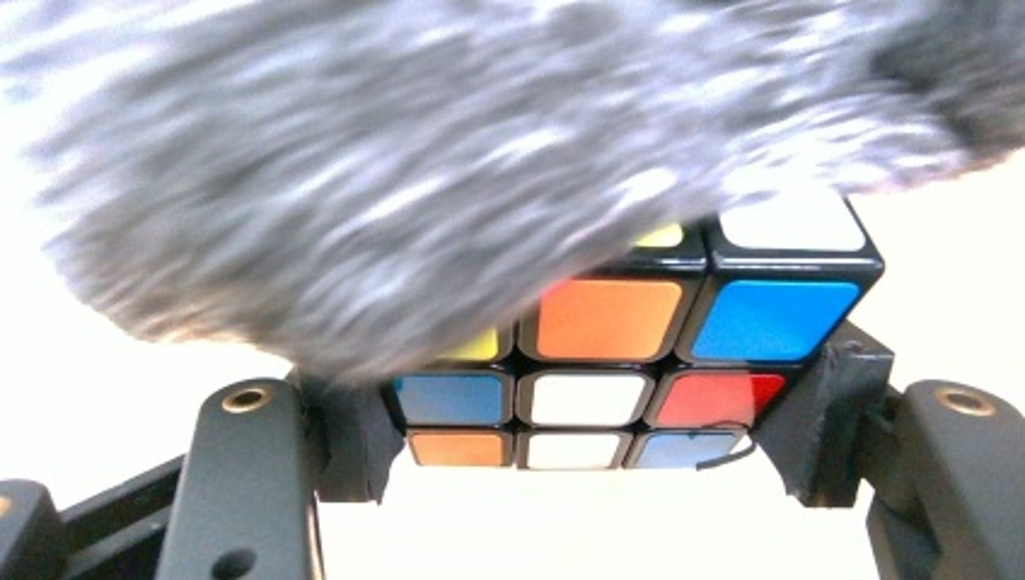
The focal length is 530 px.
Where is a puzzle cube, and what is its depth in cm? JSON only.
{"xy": [641, 351], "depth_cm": 7.6}
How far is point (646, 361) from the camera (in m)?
0.078
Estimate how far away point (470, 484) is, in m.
0.146
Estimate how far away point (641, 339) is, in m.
0.074
